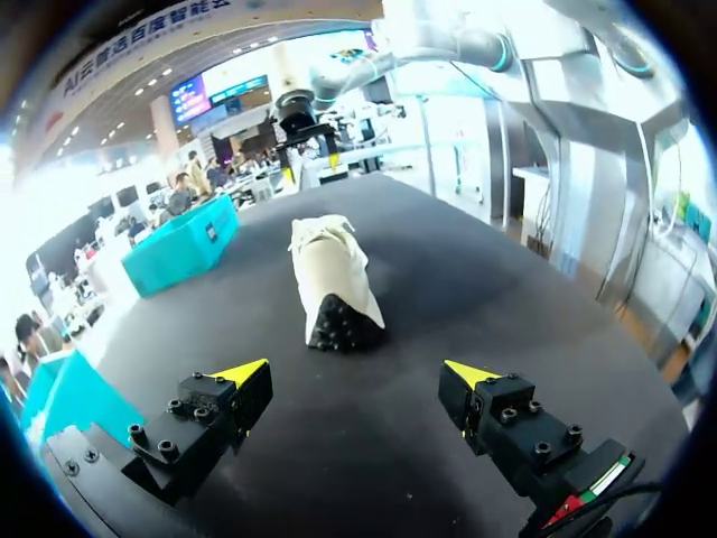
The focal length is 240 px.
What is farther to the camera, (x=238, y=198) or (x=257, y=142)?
(x=257, y=142)

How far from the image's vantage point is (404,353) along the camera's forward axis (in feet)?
0.779

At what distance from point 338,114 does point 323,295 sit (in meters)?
2.922

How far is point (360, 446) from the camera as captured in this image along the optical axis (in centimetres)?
16.1

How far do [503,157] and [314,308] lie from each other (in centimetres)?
215.7

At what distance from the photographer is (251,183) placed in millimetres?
2600

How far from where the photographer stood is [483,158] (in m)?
1.798

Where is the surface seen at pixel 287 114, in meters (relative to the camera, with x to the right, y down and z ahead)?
(-0.132, -0.305, 0.365)

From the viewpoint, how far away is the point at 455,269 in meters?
0.341

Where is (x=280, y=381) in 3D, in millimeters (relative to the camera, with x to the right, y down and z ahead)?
(-83, 117, 232)

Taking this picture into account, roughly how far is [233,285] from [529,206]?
1.313 m

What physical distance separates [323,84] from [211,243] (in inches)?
19.98

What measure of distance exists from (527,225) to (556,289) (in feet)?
3.466

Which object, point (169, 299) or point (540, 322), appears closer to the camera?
point (540, 322)

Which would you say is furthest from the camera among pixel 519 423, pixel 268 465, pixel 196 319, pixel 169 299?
pixel 169 299

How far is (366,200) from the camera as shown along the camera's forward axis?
72.8 centimetres

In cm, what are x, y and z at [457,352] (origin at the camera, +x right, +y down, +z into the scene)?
(10.5, 8.1, 22.2)

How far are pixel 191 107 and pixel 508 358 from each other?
24.222 ft

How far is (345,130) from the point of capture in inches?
101.15

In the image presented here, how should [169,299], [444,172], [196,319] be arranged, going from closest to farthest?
1. [196,319]
2. [169,299]
3. [444,172]

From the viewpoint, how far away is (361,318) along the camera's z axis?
238 mm

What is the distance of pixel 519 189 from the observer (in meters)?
1.686
